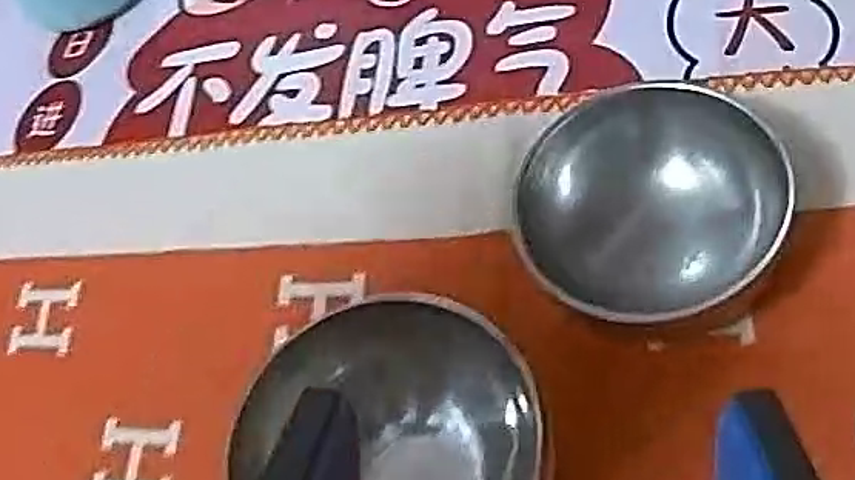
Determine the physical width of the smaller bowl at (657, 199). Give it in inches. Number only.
4.4
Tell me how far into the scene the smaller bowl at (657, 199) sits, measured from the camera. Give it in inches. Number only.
15.3
